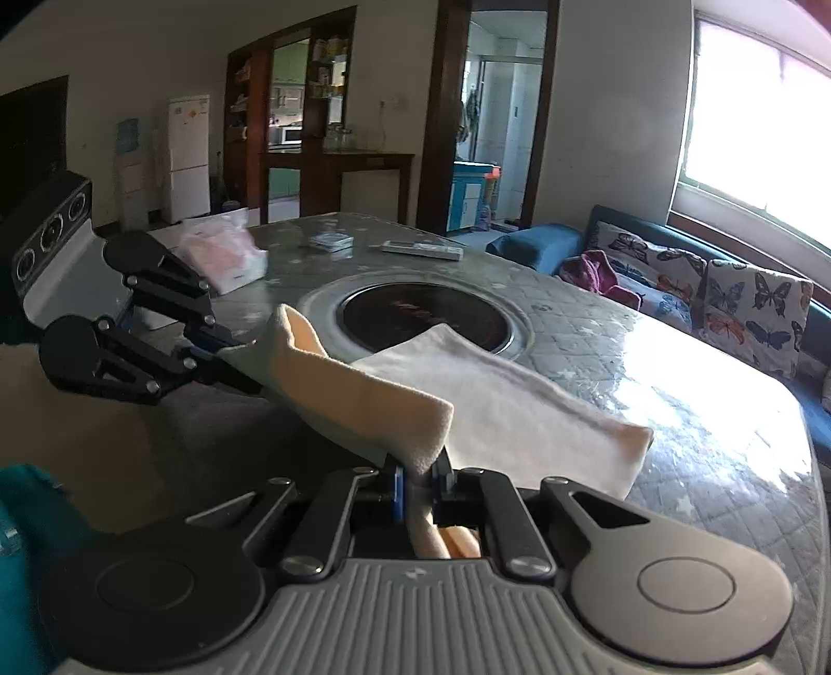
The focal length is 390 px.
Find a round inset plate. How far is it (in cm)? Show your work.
Position in the image: (379, 317)
Edge pixels: (338, 317), (506, 317)
Size in the image = 506 − 338 = 168 px
True size ≈ 23.7 cm
Distance = focal length × true size ÷ size in the image = 390 × 23.7 ÷ 168 = 55.0 cm
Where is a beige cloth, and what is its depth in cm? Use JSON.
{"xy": [518, 425], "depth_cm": 34.2}
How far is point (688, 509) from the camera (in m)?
0.264
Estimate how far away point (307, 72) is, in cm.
273.7
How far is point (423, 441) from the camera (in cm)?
12.4
